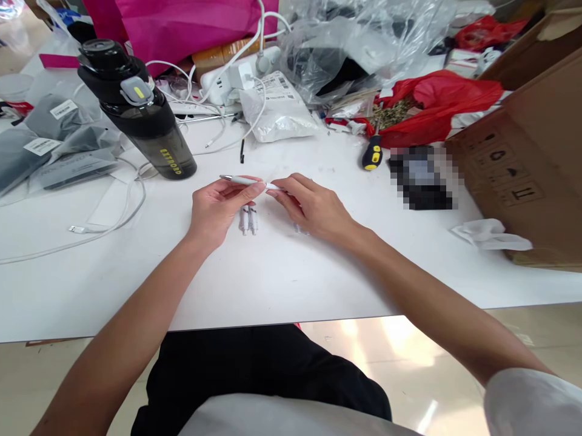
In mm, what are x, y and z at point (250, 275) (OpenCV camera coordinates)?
(-65, 122, 294)

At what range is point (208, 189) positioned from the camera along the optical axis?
0.827 ft

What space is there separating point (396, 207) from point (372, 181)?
86 mm

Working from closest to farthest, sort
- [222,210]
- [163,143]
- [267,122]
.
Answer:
1. [222,210]
2. [163,143]
3. [267,122]

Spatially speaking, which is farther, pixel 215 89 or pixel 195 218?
pixel 215 89

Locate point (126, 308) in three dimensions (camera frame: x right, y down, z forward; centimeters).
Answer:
(-19.8, 14.6, 19.2)

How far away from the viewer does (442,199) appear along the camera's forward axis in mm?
422

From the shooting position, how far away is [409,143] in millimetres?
471

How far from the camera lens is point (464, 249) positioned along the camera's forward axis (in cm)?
41.9

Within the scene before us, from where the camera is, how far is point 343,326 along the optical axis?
0.992m

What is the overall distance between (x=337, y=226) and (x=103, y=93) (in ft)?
1.167

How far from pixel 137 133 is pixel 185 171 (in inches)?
4.66

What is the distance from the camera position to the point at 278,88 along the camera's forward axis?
0.429 meters

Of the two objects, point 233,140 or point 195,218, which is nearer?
point 195,218

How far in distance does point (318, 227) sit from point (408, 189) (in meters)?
0.282

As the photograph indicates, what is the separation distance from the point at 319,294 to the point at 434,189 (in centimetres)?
34.3

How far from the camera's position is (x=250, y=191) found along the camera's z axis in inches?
10.13

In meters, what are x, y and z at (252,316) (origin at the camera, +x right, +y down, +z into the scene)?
(-0.057, 0.194, 0.273)

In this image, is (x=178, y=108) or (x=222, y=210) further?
(x=178, y=108)

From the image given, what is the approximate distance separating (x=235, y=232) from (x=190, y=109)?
0.412 metres

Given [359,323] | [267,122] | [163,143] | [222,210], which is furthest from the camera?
[359,323]

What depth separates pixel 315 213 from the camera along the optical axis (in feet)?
0.876

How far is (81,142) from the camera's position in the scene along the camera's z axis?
29.0cm
